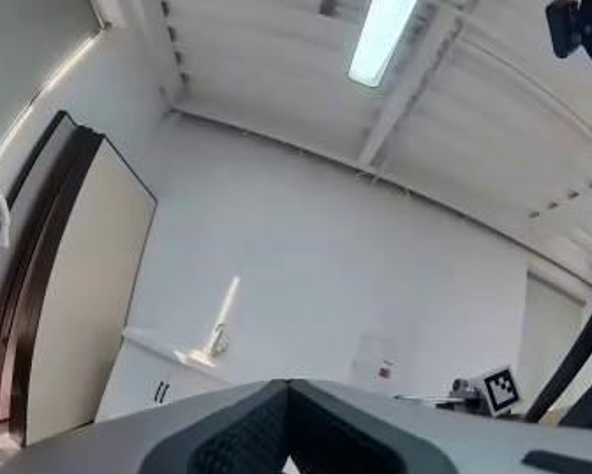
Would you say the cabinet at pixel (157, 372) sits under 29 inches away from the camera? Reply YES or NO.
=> NO.
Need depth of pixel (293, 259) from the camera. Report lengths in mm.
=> 2288 millimetres.
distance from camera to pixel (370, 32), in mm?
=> 1177 millimetres.
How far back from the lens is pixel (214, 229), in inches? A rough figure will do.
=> 90 inches.
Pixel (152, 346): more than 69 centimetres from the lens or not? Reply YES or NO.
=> YES.
